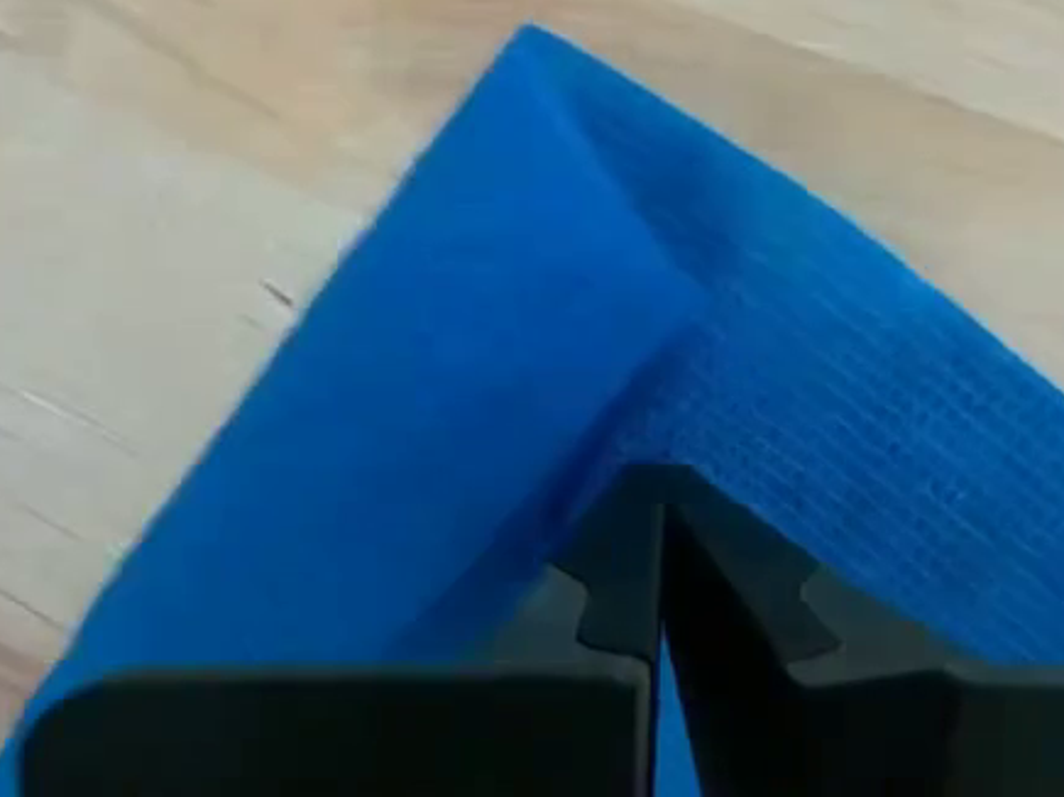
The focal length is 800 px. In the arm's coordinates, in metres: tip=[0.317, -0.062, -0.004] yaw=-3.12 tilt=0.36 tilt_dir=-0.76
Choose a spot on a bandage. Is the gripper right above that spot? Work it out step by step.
Bandage: pixel (818, 358)
Spot straight below the gripper: (669, 482)
Gap right in the image ≈ 0.020 m
Gap up in the image ≈ 0.020 m
Image right, in the arm's axes = (cos(yaw), sin(yaw)) = (cos(-3.12), sin(-3.12)) = (-1.000, -0.022)
Image up, in the arm's axes = (-sin(yaw), cos(yaw)) = (0.022, -1.000)
Move = gap right · image right + gap up · image up = 0.020 · (-1.000, -0.022) + 0.020 · (0.022, -1.000) = (-0.020, -0.020) m
Goal = tip + move = (0.317, -0.062) + (-0.020, -0.020) = (0.297, -0.082) m
Length of the move = √((-0.020)² + (-0.020)²) = 0.028 m
Lined up (within 0.02 m)? 0.028 ≥ 0.02, so no
